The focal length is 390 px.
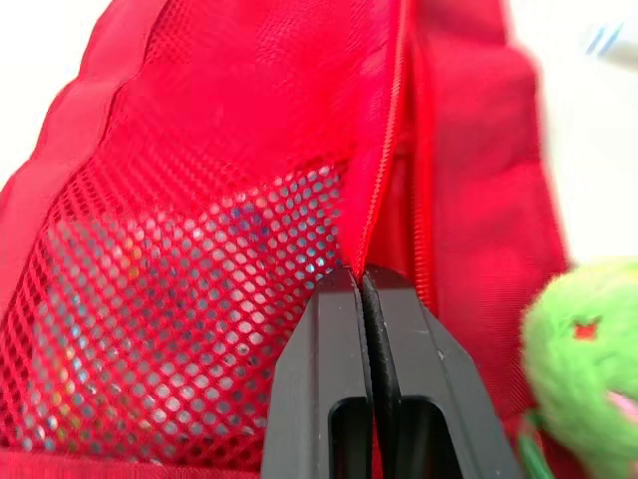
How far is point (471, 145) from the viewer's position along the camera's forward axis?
0.422 ft

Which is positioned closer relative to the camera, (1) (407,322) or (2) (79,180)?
(1) (407,322)

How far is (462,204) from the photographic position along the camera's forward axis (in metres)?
0.120

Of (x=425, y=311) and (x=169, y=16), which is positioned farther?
(x=169, y=16)

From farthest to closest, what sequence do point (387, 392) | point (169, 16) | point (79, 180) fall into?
point (169, 16)
point (79, 180)
point (387, 392)

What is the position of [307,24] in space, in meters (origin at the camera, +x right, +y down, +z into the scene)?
(-0.005, -0.085, 0.152)

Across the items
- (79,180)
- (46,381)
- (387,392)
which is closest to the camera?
(387,392)

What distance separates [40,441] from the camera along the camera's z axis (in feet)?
0.286

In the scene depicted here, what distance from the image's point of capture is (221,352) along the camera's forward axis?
0.094m

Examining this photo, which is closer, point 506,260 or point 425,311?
point 425,311

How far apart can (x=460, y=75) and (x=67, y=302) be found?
0.476 feet

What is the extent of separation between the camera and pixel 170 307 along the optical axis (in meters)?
0.101

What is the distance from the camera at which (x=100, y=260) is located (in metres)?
0.107

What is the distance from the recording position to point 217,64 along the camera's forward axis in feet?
0.510

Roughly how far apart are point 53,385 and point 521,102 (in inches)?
6.49

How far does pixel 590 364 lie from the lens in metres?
0.083

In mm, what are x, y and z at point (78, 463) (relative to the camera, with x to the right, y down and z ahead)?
(-52, 48, 82)

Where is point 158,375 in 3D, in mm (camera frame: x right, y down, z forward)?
(-39, 32, 92)

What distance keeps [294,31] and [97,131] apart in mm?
84

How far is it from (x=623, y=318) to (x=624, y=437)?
0.024 m

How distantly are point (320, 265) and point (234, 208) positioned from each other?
0.101 ft

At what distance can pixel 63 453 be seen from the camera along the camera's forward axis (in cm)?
8.5

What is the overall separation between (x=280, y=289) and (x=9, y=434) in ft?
0.230
